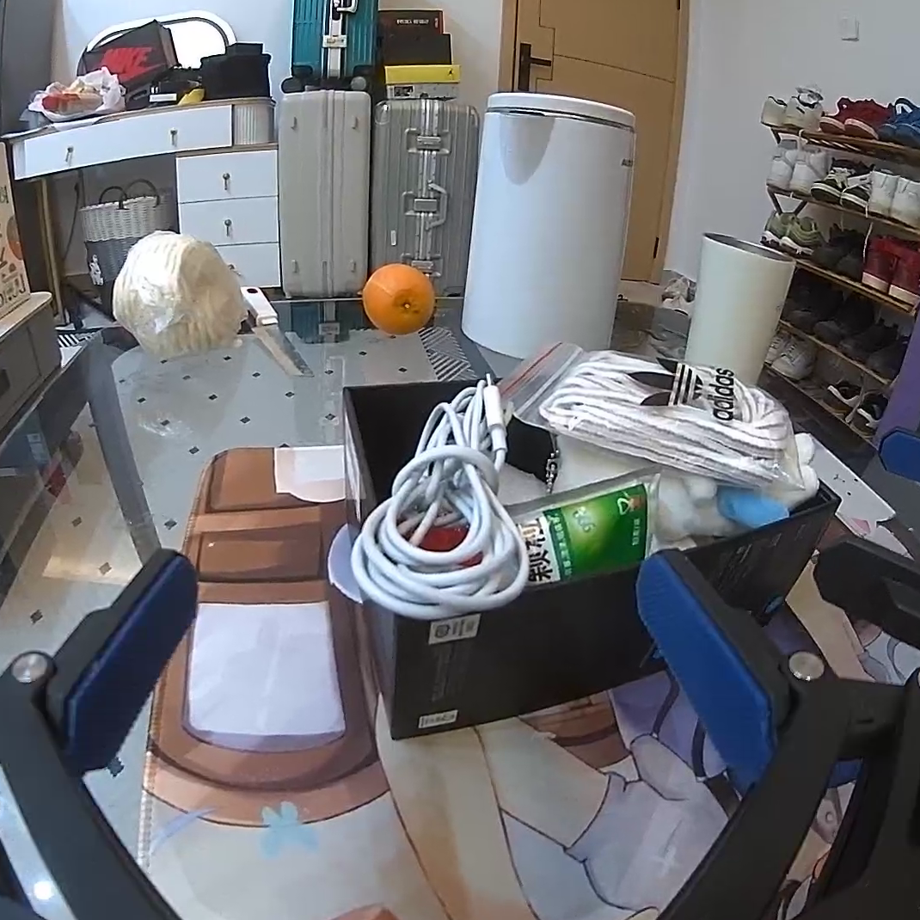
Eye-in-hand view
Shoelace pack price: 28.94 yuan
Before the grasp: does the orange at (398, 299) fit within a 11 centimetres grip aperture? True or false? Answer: true
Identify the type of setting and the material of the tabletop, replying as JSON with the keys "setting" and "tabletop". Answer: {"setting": "indoor room", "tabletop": "glass"}
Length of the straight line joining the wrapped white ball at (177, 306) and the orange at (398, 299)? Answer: 18.3 centimetres or so.
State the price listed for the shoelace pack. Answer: The shoelace pack is listed at 28.94 yuan.
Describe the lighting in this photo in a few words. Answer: Bright, fairly even indoor lighting.
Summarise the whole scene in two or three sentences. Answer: A black open box filled with a coiled white cable, a green packet and a bag of white laces sits on a glass table with a printed mat. Behind it are an orange, a knife, a plastic-wrapped pale round item and a white bin-like cylinder. Suitcases, a white desk with drawers, a door and a rack of shoes fill the background.
